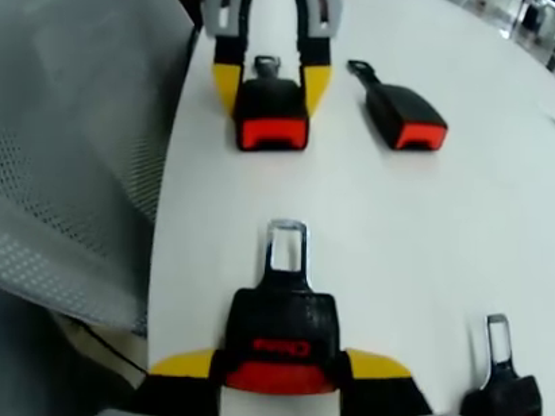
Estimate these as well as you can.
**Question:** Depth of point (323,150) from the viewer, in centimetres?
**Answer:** Depth: 20.6 cm.

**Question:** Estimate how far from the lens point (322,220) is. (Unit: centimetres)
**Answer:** The depth is 17.0 cm.

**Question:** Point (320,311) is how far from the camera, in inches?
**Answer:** Approximately 4.6 in.

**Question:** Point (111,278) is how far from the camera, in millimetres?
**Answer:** The depth is 128 mm.

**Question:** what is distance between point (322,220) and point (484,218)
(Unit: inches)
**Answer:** My estimate is 5.2 in.

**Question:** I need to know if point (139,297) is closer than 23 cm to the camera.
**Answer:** Yes

